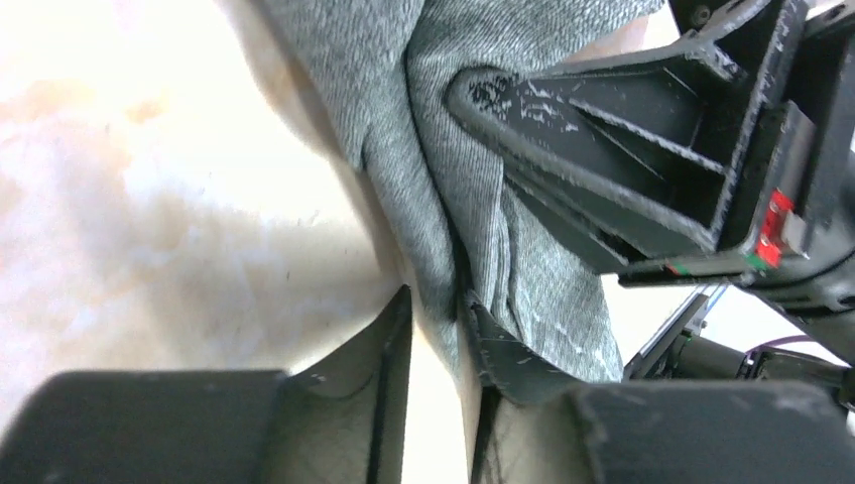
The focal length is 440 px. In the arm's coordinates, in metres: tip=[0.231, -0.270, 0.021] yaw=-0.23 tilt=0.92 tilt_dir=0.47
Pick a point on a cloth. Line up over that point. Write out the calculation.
Cloth: pixel (384, 50)
Going straight down, the gripper lands at: (434, 298)
Offset right in the image: about -0.024 m
Offset up in the image: about 0.077 m
Image right, in the arm's axes = (cos(yaw), sin(yaw)) = (cos(-0.23), sin(-0.23)) = (0.974, -0.228)
Image up, in the arm's axes = (-sin(yaw), cos(yaw)) = (0.228, 0.974)
Move = offset right * image right + offset up * image up = -0.024 * (0.974, -0.228) + 0.077 * (0.228, 0.974) = (-0.006, 0.080) m
Target = tip + move = (0.231, -0.270) + (-0.006, 0.080) = (0.225, -0.190) m
Distance to move = sqrt((-0.006)^2 + 0.080^2) = 0.080 m
Already lined up (within 0.02 m)? 0.080 >= 0.02, so no
